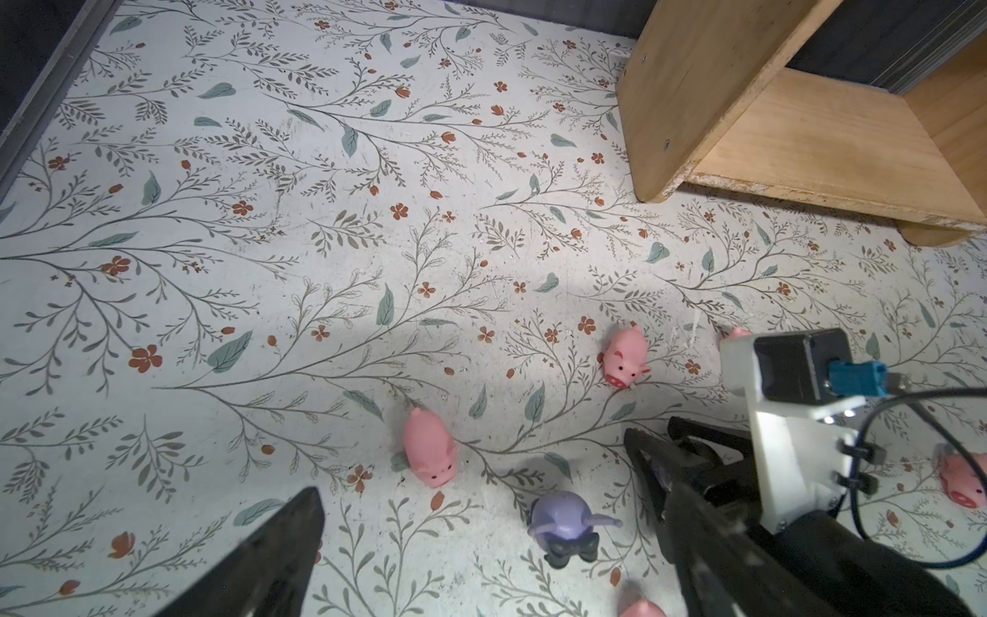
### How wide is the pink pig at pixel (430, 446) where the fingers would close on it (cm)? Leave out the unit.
3.0

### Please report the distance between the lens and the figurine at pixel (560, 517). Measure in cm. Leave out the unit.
20.2

